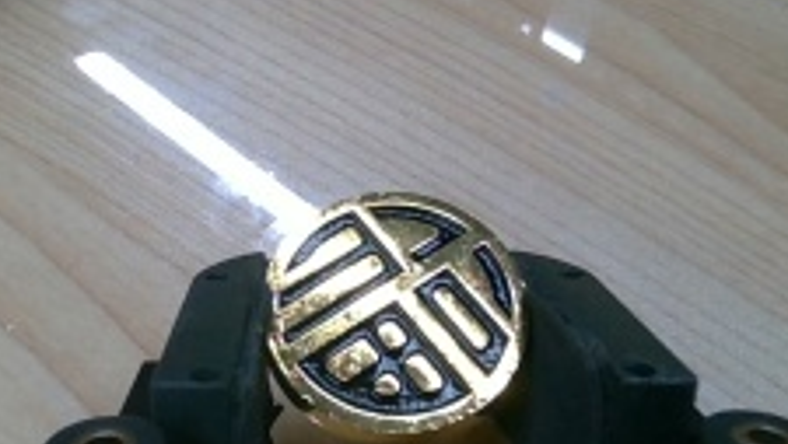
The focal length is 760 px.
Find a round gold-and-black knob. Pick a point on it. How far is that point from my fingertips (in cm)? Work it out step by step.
Where the fingertips would meet: at (380, 316), depth ≈ 11.2 cm
Round gold-and-black knob: at (394, 316), depth ≈ 8.9 cm
Ahead = object depth − fingertip depth = 8.9 − 11.2 = -2.3 cm
Right of the fingertips ≈ 0.0 cm
Down from the fingertips ≈ -0.2 cm
Total distance = √(ahead² + right² + down²) = √((-2.3)² + 0.0² + (-0.2)²) = 2.3 cm
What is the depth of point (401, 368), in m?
0.086
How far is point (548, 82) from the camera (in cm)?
14.5
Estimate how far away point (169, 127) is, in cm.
14.4
